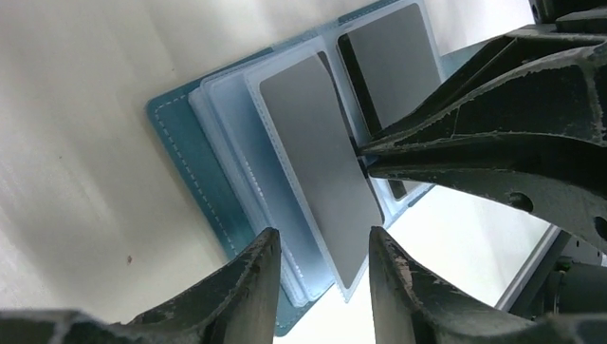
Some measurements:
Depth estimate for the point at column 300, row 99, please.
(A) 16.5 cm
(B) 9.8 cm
(A)

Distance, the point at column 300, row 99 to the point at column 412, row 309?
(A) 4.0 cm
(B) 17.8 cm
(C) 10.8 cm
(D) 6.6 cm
(C)

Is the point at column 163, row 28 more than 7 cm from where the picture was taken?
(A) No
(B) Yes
(B)

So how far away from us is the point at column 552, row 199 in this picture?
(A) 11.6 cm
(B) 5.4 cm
(A)

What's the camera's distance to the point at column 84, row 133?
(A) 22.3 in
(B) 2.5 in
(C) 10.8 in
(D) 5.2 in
(D)

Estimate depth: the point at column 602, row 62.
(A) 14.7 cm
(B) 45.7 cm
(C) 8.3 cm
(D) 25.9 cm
(C)

